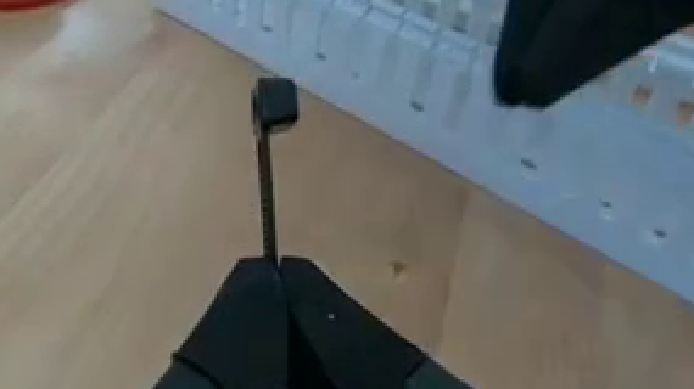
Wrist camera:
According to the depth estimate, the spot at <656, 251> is 25.8 cm from the camera.
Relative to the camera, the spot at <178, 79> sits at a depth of 30.1 cm.
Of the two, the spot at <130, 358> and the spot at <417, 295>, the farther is the spot at <417, 295>.
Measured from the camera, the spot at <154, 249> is 22.6 cm away.
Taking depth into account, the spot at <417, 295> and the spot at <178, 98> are 11.9 cm apart.
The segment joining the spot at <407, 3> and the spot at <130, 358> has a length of 18.7 cm.
